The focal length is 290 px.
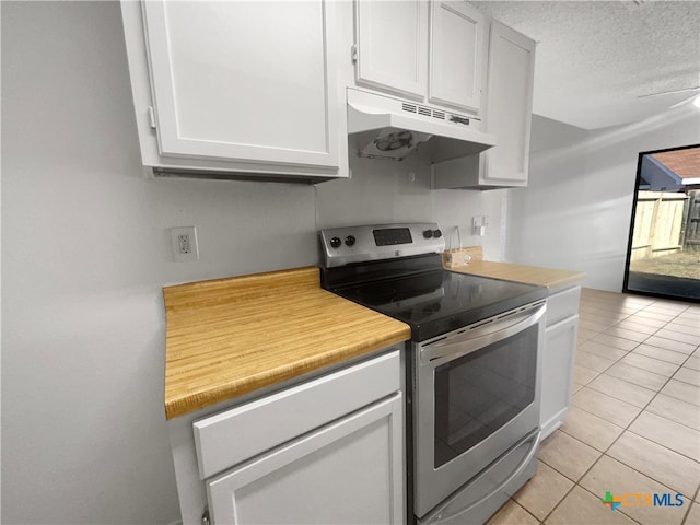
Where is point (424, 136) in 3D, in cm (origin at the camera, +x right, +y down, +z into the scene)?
(31, -53, 119)

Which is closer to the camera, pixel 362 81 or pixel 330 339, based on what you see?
pixel 330 339

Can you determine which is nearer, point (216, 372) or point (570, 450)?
point (216, 372)

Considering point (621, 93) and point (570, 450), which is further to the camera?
point (621, 93)

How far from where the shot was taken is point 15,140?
2.76 ft

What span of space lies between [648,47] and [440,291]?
8.27 feet

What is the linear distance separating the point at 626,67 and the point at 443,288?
2.68 m

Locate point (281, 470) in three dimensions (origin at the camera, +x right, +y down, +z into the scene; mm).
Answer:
(-163, 495, 679)

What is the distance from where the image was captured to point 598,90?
2.77 metres

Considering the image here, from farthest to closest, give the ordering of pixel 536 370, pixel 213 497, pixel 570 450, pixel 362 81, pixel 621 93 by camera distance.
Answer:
pixel 621 93 > pixel 570 450 > pixel 536 370 > pixel 362 81 > pixel 213 497

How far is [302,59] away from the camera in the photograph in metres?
0.92

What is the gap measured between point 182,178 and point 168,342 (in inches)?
23.8

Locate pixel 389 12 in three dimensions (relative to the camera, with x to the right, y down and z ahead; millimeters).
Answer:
(150, -939, 1073)

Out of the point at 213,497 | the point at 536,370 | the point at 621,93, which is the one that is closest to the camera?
the point at 213,497

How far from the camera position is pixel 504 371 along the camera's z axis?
113 centimetres

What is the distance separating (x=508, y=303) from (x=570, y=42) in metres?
2.07

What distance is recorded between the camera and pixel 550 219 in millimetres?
4598

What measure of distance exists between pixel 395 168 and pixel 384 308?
899mm

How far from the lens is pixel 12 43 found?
819mm

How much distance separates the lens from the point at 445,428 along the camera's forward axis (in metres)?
0.96

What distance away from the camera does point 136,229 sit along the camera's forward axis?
101cm

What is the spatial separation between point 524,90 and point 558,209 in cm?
379

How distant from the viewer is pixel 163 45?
0.73 m
